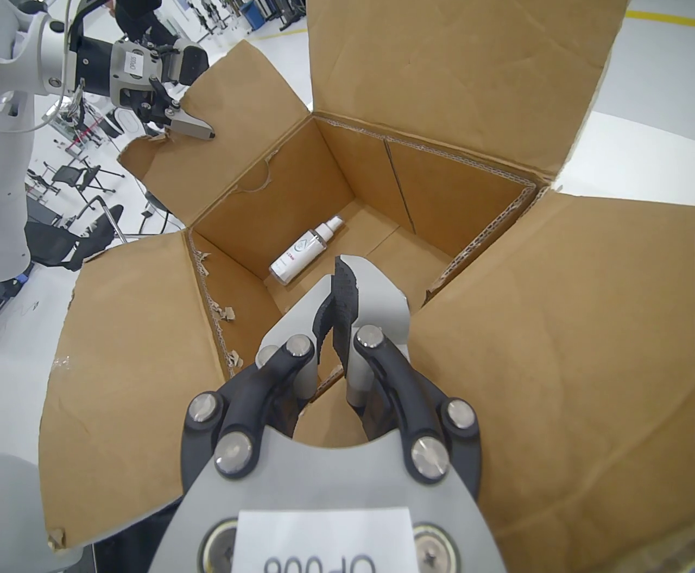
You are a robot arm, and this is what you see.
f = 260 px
**Question:** Is pixel 112,55 located more distant from the camera compared to pixel 126,460?
**Answer:** Yes.

**Question:** Determine whether pixel 67,415 is positioned farther from the camera than pixel 286,407.
**Answer:** Yes.

**Question:** Which is closest to the camera between pixel 261,263 and pixel 202,160?
**Answer:** Pixel 202,160.

**Question:** What's the range from the camera to pixel 179,59 in millimeters?
**Answer:** Approx. 319 millimeters.

**Question:** Tell me the distance between pixel 126,460 and pixel 112,55. [millimeters]
**Answer:** Approx. 381 millimeters.

